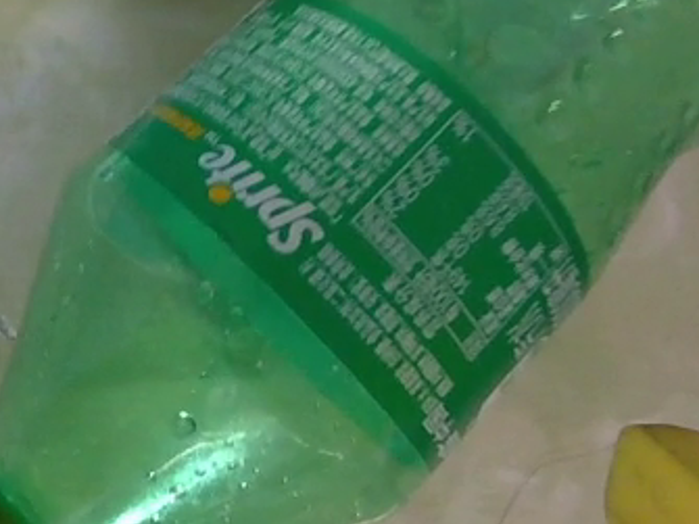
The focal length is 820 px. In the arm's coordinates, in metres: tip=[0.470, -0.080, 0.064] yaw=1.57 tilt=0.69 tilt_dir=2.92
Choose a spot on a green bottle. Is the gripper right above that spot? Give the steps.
Green bottle: pixel (295, 280)
Going straight down, the gripper lands at: (259, 412)
Offset right in the image ~ 0.001 m
Offset up in the image ~ 0.015 m
Image right, in the arm's axes = (cos(yaw), sin(yaw)) = (cos(1.57), sin(1.57)) = (0.001, 1.000)
Image up, in the arm's axes = (-sin(yaw), cos(yaw)) = (-1.000, 0.001)
Move = offset right * image right + offset up * image up = 0.001 * (0.001, 1.000) + 0.015 * (-1.000, 0.001) = (-0.015, 0.001) m
Target = tip + move = (0.470, -0.080) + (-0.015, 0.001) = (0.455, -0.079) m
Distance to move = sqrt((-0.015)**2 + 0.001**2) = 0.015 m
Lined up (within 0.02 m)? 0.015 < 0.02, so yes
